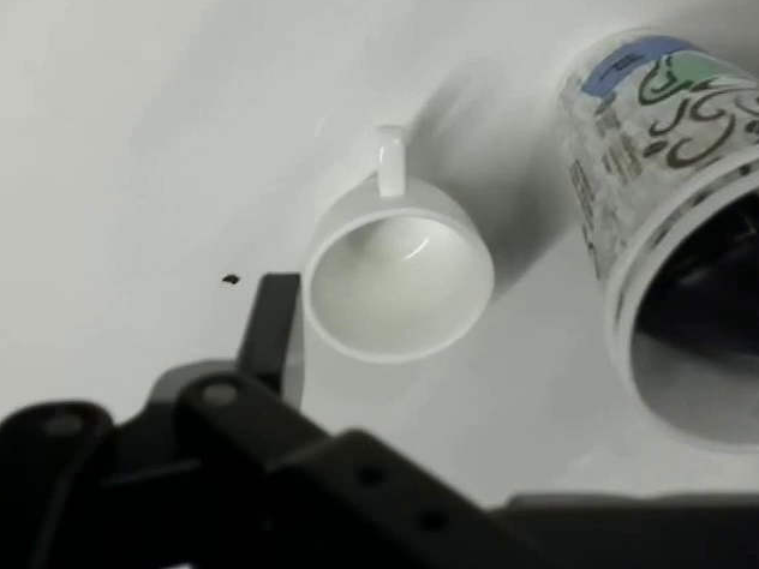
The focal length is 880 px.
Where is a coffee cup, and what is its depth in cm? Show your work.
Pixel: (396, 281)
Endpoints: (327, 212), (483, 314)
Span in pixels = √((483 - 327)² + (314 - 212)²) = 186 px
Real span ≈ 6.3 cm
Depth = focal length × real span / span in pixels = 880 × 6.3 / 186 = 29.8 cm
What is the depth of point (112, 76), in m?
0.296
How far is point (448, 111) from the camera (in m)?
0.312
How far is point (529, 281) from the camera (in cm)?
35.4
